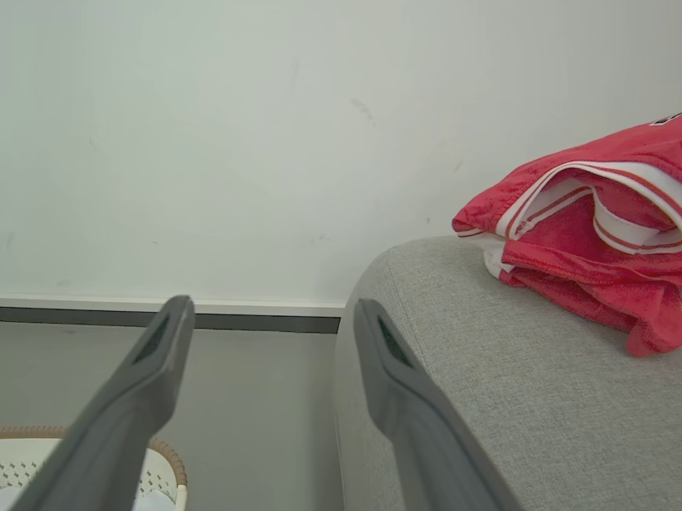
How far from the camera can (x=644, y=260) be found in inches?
11.76

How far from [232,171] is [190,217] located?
0.11 metres

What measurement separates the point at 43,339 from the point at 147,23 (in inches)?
24.18

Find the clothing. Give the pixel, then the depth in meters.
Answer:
(640,225), 0.289 meters

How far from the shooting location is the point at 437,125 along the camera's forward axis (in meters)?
0.66

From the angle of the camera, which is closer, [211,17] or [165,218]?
[211,17]

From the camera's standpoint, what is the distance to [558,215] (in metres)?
0.34

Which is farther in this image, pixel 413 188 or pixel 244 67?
pixel 413 188

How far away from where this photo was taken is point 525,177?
0.34 metres

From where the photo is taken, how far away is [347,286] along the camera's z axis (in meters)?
0.79

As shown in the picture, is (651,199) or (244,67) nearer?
(651,199)

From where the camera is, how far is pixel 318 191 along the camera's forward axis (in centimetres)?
69.0

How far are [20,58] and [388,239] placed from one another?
0.64 m

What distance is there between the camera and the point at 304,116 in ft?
2.07

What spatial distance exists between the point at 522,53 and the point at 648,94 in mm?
206

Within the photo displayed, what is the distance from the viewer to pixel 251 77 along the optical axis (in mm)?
597

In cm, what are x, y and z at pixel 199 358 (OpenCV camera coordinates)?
(-26.6, 19.3, 73.3)

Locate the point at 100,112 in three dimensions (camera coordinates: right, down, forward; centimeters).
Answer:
(-36.9, -22.3, 59.5)
